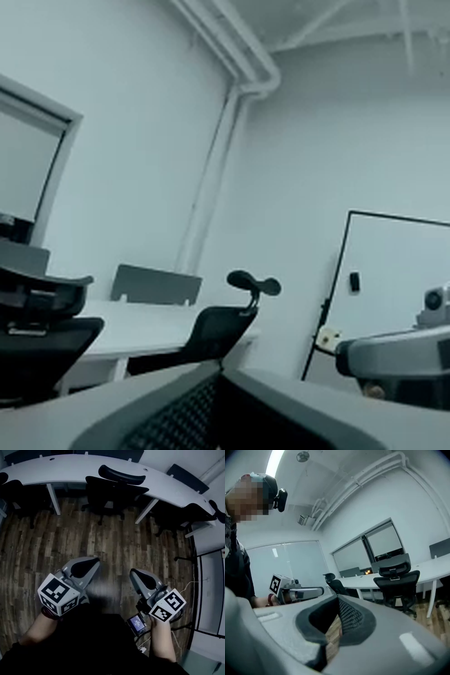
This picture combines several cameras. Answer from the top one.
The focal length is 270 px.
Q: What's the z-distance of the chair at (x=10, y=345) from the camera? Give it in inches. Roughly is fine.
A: 22 inches
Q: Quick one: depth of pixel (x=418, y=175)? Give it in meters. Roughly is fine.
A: 1.69 meters
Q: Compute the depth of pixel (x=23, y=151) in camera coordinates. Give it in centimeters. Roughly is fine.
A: 131 centimeters
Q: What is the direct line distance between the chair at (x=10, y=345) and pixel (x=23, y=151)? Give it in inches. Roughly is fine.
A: 48 inches
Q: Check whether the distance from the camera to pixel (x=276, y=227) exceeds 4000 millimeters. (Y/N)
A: N
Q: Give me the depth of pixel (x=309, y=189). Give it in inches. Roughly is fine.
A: 82 inches
